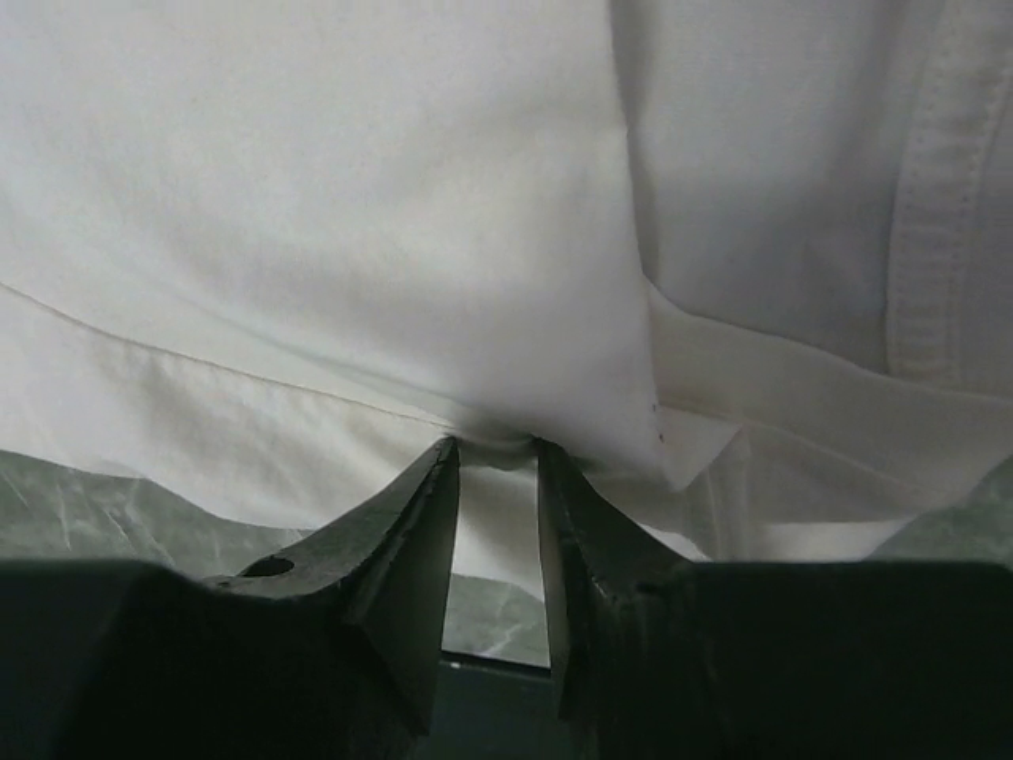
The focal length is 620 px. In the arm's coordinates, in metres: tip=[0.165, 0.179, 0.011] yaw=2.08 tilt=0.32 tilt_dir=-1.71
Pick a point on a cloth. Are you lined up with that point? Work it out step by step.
Cloth: pixel (690, 241)
Spot straight below the gripper: (499, 449)
Gap right in the picture ≈ 0.037 m
Gap up in the picture ≈ 0.057 m
Picture right, in the arm's axes = (cos(yaw), sin(yaw)) = (cos(2.08), sin(2.08)) = (-0.487, 0.873)
Picture up, in the arm's axes = (-sin(yaw), cos(yaw)) = (-0.873, -0.487)
Move = gap right · picture right + gap up · picture up = 0.037 · (-0.487, 0.873) + 0.057 · (-0.873, -0.487) = (-0.068, 0.005) m
New position = tip + move = (0.165, 0.179) + (-0.068, 0.005) = (0.097, 0.184) m
Length of the move = √((-0.068)² + 0.005²) = 0.068 m
Lined up (within 0.02 m)? 0.068 ≥ 0.02, so no
